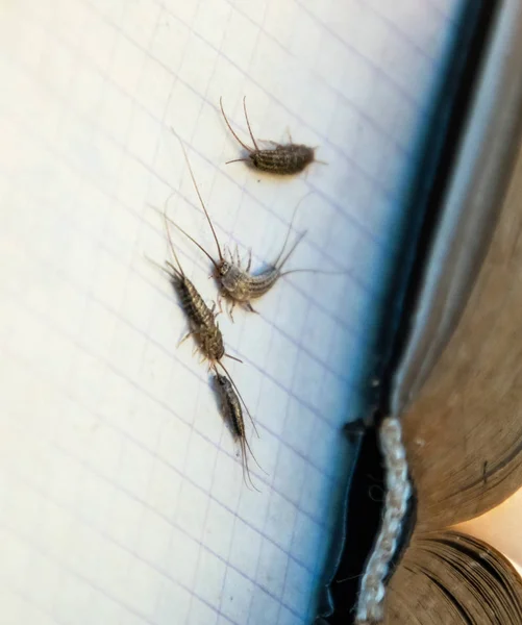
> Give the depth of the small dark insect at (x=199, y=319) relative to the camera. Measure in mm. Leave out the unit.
139
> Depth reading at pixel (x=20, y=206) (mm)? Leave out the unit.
125
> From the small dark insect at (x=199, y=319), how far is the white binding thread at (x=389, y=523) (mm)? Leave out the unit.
38
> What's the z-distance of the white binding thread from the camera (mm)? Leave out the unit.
134
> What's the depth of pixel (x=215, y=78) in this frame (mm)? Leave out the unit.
141
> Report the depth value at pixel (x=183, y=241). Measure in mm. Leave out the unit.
140
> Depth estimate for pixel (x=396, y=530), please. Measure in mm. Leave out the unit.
134
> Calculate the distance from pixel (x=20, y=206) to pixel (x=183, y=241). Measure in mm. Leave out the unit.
24
